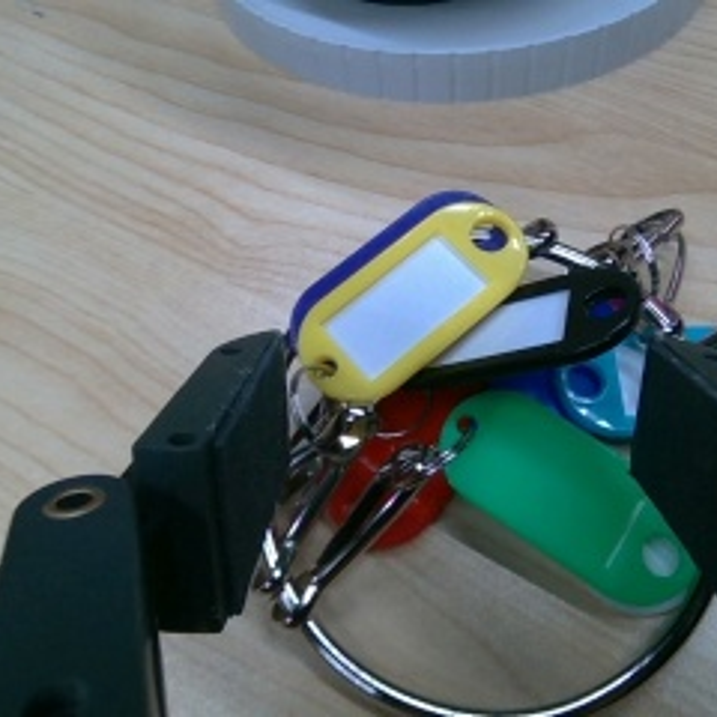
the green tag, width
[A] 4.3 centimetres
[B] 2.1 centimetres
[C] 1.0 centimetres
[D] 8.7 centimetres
B
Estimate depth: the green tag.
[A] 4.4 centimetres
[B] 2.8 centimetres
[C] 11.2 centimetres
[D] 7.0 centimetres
C
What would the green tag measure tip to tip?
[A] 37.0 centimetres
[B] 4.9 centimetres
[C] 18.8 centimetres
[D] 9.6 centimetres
B
